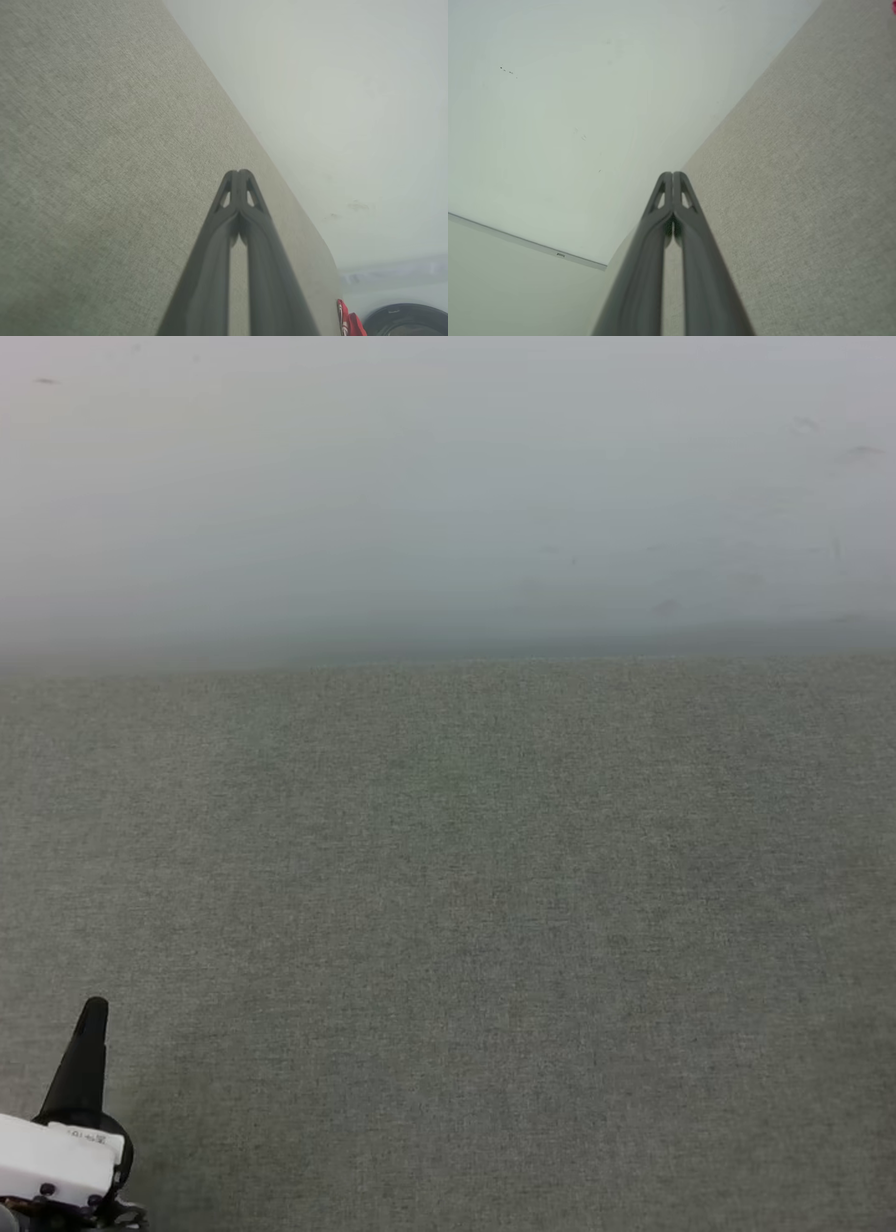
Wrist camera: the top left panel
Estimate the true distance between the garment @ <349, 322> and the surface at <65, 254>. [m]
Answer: 0.575 m
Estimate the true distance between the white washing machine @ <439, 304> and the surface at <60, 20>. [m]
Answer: 1.371 m
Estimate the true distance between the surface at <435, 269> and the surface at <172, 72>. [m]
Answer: 1.291 m
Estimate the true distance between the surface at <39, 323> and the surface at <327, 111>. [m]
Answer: 0.670 m
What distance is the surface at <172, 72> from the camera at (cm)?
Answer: 28.4 cm
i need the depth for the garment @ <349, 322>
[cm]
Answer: 47.6 cm
